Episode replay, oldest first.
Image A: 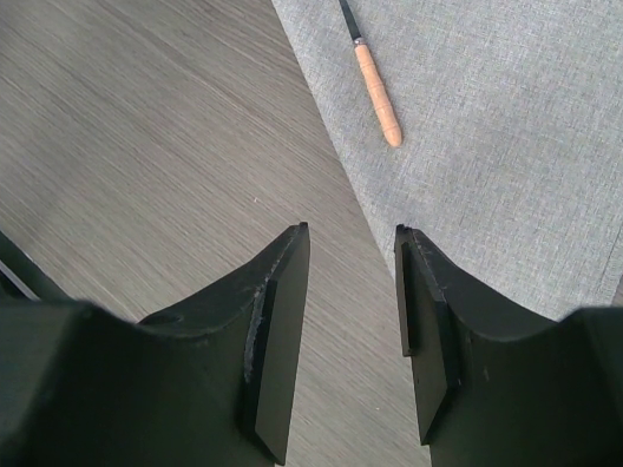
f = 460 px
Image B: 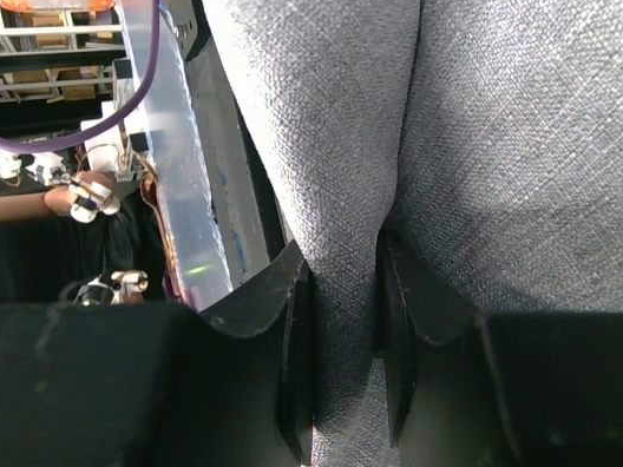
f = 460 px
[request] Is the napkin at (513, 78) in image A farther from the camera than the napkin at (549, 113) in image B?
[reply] Yes.
